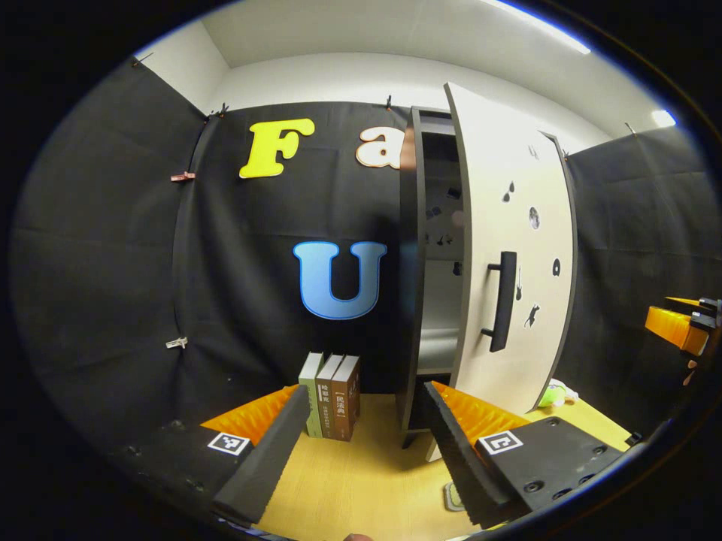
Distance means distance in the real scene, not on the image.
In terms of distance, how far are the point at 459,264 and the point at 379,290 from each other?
312 millimetres

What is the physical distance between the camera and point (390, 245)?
881mm

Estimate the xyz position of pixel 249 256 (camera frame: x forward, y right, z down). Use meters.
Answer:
(0.820, -0.412, -0.059)

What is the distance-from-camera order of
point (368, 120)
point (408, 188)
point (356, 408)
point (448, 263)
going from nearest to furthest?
point (408, 188) → point (356, 408) → point (448, 263) → point (368, 120)

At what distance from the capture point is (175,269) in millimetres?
703

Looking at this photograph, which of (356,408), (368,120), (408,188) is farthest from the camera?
(368,120)

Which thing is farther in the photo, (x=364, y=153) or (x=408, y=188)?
(x=364, y=153)

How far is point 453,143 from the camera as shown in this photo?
51.1 cm

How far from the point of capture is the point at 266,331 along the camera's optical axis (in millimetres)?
842

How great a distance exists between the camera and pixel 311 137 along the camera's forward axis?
823 millimetres

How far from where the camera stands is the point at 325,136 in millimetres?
829

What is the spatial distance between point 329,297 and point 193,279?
53.5cm

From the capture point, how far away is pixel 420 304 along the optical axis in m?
0.436

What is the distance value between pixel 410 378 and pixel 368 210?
0.661m

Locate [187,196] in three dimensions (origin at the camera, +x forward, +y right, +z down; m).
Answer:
(0.724, -0.681, -0.332)

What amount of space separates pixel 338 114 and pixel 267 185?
469 millimetres

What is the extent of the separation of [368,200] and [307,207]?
22.8 centimetres

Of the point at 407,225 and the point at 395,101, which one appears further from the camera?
the point at 395,101

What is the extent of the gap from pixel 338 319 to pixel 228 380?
1.907 feet

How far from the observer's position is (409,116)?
1.442 ft

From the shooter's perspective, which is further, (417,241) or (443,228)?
(443,228)

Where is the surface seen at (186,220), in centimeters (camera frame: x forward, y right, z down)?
(72.6, -67.0, -21.9)

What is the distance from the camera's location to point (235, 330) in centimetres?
82.2
